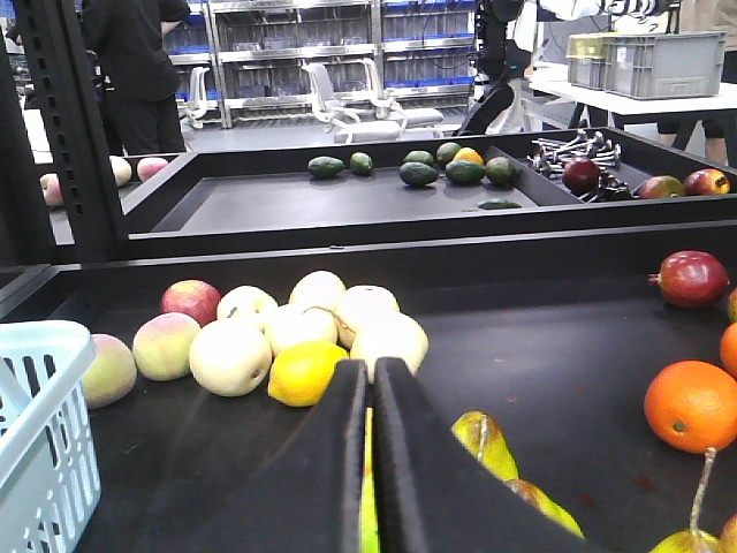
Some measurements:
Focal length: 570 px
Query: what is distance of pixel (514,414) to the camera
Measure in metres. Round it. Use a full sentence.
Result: Measured from the camera, pixel (514,414) is 0.57 m away.
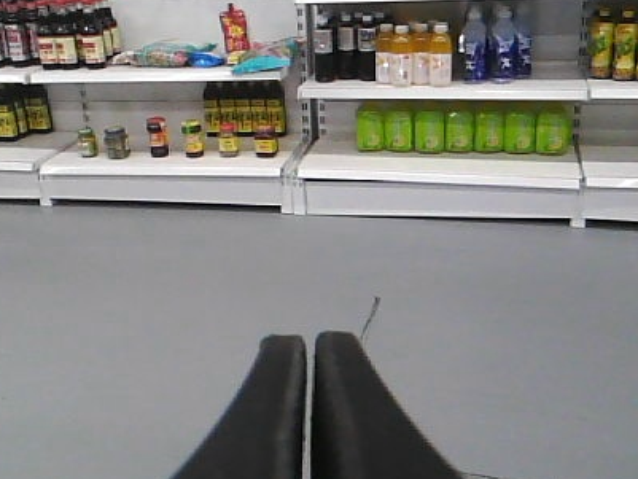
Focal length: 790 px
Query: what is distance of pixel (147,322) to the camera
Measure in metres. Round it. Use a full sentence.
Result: Measured from the camera, pixel (147,322) is 2.00 m away.
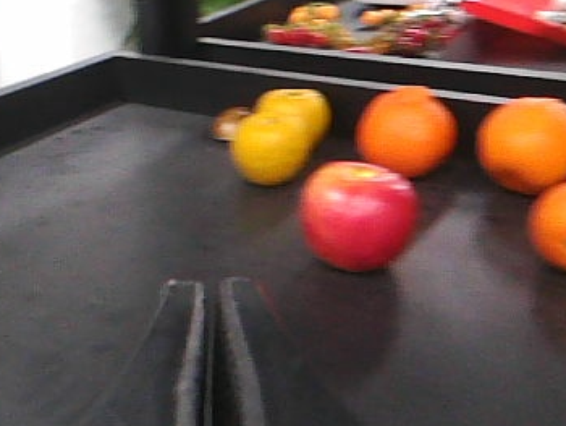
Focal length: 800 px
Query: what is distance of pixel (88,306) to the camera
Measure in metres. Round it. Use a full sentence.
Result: Measured from the camera, pixel (88,306) is 0.65 m away.
